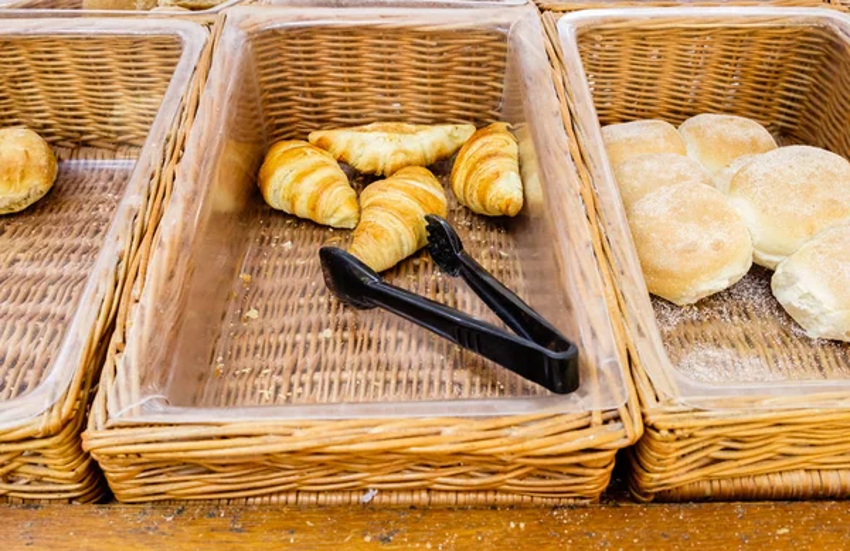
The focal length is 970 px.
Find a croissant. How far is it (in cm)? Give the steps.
Location: (391, 145)
Endpoints: (312, 143), (471, 135)
Apparent span = sqrt((471 - 312)^2 + (143 - 135)^2) = 159 px
True span ≈ 15.6 cm
Depth = focal length * true span / apparent span = 970 * 15.6 / 159 = 95.2 cm
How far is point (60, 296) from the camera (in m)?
0.86
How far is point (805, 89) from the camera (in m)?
1.01
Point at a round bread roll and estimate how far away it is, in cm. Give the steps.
Location: (689, 242)
Endpoints: (642, 199), (733, 283)
Apparent span = sqrt((733 - 642)^2 + (283 - 199)^2) = 124 px
True span ≈ 10.5 cm
Depth = focal length * true span / apparent span = 970 * 10.5 / 124 = 82.1 cm
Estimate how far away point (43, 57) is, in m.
0.98
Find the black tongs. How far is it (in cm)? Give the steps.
Location: (458, 326)
Endpoints: (322, 250), (577, 363)
Apparent span = sqrt((577 - 322)^2 + (363 - 250)^2) = 279 px
True span ≈ 20.5 cm
Depth = focal length * true span / apparent span = 970 * 20.5 / 279 = 71.3 cm
